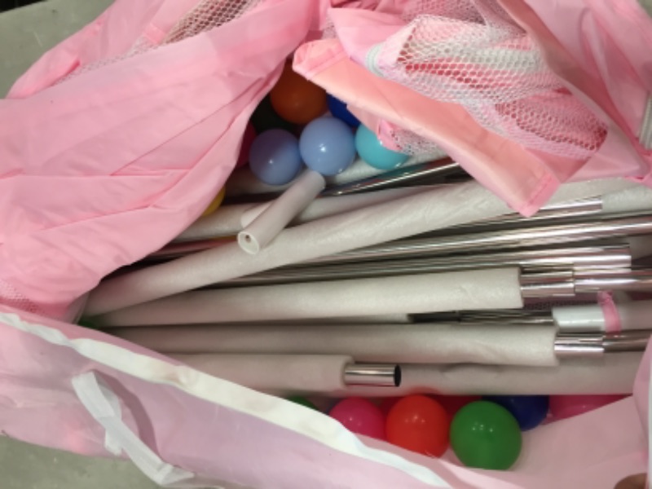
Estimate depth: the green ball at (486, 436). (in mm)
776
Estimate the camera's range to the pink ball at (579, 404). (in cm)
81.0
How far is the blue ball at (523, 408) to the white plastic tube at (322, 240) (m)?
0.200
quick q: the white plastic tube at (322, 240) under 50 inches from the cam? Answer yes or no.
yes
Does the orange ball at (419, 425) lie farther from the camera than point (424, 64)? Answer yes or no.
yes
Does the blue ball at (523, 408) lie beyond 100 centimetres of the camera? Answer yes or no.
no
